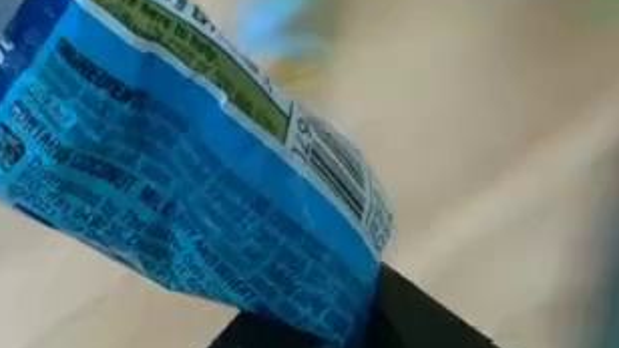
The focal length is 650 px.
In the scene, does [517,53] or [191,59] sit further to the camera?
[517,53]

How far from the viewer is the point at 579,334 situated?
9.66 inches

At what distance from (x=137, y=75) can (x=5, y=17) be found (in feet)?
0.05

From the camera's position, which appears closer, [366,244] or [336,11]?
[366,244]

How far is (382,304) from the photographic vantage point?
0.09 meters

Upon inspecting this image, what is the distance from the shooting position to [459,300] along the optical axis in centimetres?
23.5

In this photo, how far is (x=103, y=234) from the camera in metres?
0.08

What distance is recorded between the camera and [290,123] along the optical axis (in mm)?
86

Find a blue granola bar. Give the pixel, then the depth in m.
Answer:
[147, 141], 0.075 m

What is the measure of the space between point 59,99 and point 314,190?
0.109 feet

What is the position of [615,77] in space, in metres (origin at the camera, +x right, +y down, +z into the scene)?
(0.116, -0.037, 0.261)

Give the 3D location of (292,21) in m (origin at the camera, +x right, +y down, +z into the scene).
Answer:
(-0.007, -0.054, 0.229)

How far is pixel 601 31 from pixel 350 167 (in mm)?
205

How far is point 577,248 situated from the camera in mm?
248

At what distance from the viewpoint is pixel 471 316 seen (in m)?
0.23

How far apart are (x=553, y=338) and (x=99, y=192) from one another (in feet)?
0.69

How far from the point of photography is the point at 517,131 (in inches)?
9.75
